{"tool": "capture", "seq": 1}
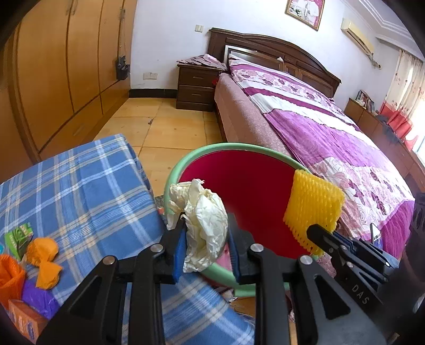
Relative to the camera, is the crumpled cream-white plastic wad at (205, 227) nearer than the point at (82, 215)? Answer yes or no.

yes

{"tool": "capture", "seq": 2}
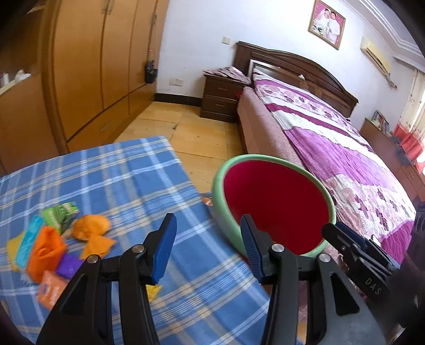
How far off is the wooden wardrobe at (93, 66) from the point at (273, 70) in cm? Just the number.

182.0

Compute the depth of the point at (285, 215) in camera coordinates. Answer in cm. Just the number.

39.0

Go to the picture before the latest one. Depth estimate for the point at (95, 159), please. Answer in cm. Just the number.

24.7

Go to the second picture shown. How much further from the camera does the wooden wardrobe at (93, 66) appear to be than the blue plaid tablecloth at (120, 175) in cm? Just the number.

32.6

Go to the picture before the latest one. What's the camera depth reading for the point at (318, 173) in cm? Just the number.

43.4

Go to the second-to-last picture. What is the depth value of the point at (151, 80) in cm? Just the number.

168.1

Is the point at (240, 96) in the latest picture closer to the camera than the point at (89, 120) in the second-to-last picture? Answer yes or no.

no

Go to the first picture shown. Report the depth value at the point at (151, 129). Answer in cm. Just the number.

133.3

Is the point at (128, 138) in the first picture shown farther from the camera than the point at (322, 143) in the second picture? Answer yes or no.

yes

